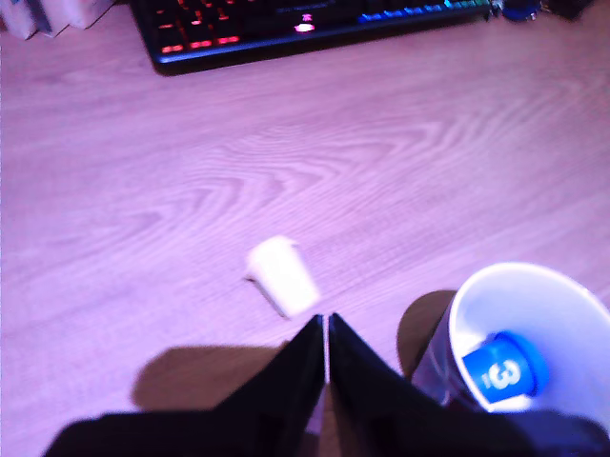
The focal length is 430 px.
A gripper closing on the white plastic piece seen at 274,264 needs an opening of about 2.9 cm.
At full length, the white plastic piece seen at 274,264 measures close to 4.7 cm.
